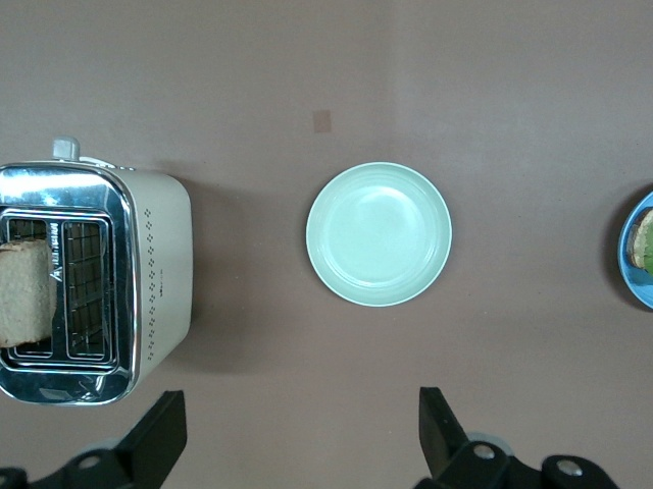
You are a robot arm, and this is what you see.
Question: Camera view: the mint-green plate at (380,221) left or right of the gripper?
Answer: Right

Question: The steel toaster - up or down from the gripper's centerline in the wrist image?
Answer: Up

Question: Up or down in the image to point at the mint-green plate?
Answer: Up

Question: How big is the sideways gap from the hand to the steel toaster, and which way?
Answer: Left by 19.5 cm

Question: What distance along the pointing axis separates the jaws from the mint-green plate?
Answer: 39.5 cm

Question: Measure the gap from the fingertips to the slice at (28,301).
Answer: 35.4 cm

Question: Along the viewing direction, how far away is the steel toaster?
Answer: 37.5 cm

